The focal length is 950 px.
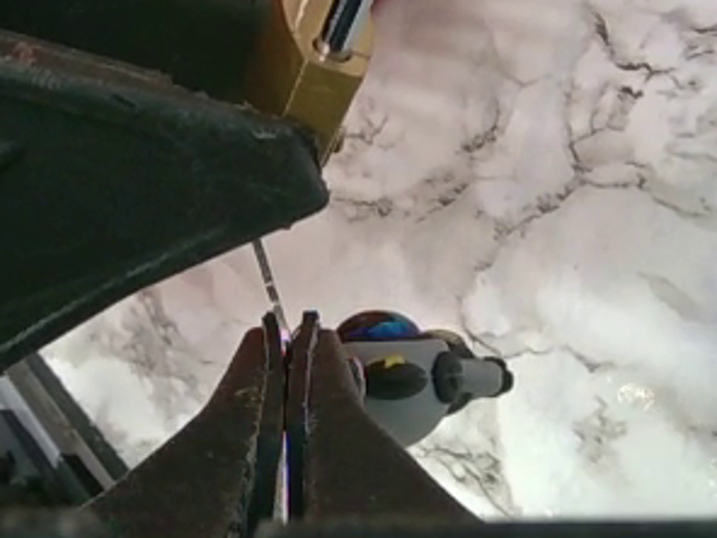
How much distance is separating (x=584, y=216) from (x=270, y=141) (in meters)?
0.164

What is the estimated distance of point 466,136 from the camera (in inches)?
11.62

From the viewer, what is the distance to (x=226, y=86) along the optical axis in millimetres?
143

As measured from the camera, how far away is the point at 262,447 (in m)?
0.099

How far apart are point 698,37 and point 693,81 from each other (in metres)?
0.011

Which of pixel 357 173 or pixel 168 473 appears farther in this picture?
pixel 357 173

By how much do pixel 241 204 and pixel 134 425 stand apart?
0.368 meters

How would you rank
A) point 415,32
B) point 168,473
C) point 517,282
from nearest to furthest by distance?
1. point 168,473
2. point 517,282
3. point 415,32

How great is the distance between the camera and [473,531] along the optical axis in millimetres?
34

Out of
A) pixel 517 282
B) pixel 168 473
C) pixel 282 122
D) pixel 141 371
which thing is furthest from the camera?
pixel 141 371

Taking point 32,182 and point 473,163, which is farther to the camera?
point 473,163

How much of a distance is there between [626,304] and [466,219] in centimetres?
6.3

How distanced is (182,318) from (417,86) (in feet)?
0.568

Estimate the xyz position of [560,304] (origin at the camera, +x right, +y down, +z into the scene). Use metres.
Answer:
(0.055, 0.009, 0.263)

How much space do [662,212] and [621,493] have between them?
7.2 cm

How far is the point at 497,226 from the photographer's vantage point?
0.928 ft

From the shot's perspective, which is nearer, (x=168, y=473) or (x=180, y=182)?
(x=168, y=473)

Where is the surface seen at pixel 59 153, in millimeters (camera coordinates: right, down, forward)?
(-34, -13, 107)

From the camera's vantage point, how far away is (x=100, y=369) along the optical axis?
1.627 feet

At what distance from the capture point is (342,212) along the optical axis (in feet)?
1.123

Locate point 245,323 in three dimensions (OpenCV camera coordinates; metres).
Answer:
(-0.046, 0.022, 0.388)

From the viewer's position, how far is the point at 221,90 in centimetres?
14.3

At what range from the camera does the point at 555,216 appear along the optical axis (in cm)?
26.6
